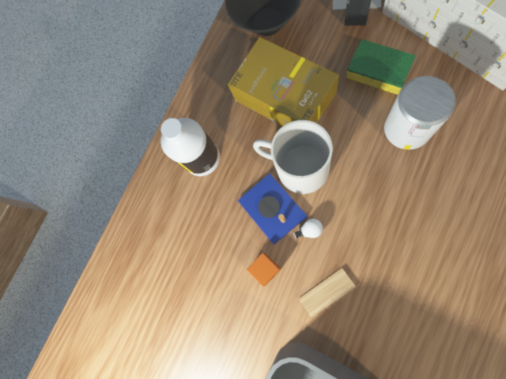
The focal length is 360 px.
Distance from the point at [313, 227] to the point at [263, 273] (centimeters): 10
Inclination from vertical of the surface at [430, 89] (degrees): 90
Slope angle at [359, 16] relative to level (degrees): 90
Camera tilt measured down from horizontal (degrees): 75
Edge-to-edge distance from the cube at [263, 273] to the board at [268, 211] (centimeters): 2
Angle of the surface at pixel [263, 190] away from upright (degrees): 90
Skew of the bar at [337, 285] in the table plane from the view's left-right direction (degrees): 35
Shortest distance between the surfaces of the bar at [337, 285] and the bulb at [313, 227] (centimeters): 6
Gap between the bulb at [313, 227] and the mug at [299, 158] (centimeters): 5
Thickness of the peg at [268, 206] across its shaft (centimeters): 4
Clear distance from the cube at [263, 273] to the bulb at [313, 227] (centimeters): 5
